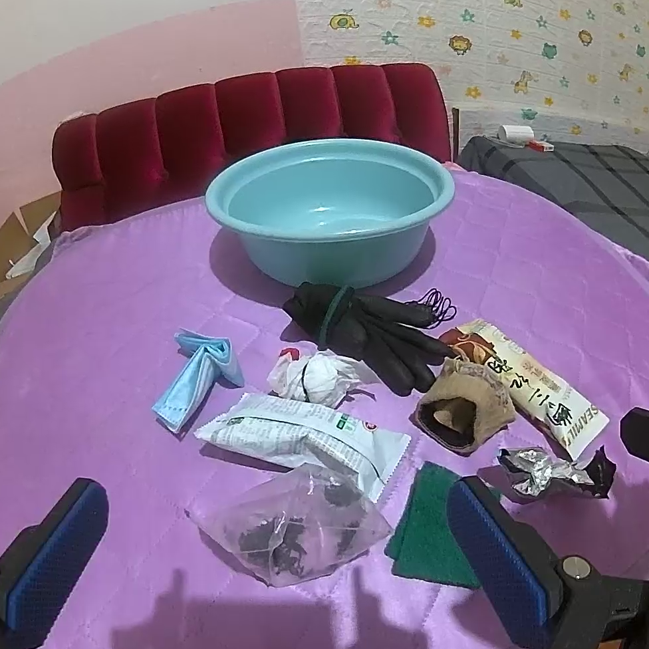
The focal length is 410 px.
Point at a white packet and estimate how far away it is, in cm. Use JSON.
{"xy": [275, 430], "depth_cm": 26.9}
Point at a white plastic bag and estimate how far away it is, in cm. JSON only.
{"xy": [301, 523], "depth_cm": 23.8}
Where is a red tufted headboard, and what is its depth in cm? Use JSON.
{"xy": [124, 159], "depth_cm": 102.5}
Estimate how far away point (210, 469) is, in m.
0.297
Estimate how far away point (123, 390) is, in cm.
35.9
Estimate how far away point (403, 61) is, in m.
1.036
